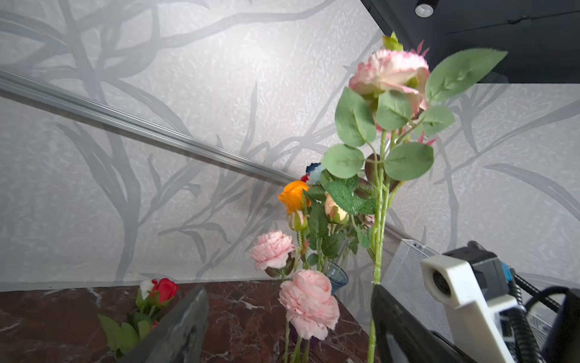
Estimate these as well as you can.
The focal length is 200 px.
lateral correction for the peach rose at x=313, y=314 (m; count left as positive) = -0.030
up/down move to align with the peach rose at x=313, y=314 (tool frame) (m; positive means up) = -0.150
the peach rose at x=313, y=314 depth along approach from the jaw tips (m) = 0.086
